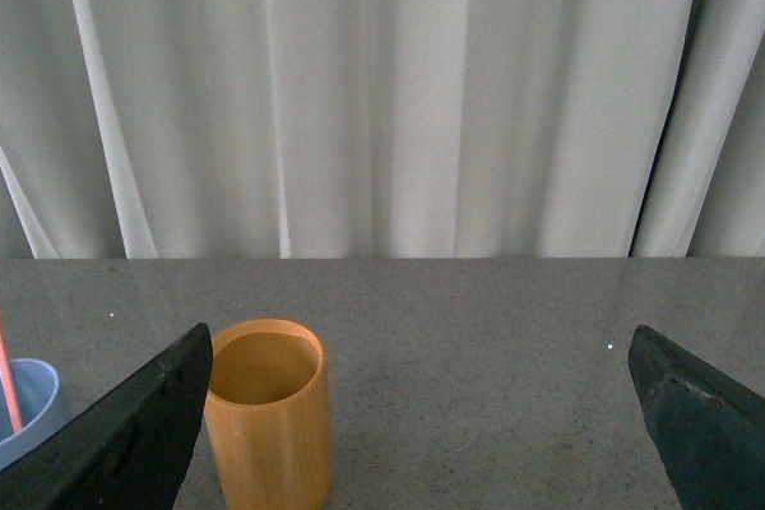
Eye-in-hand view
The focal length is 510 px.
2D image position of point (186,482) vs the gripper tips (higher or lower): lower
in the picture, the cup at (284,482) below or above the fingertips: below
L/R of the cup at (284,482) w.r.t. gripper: left
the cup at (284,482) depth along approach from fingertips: 0.118m
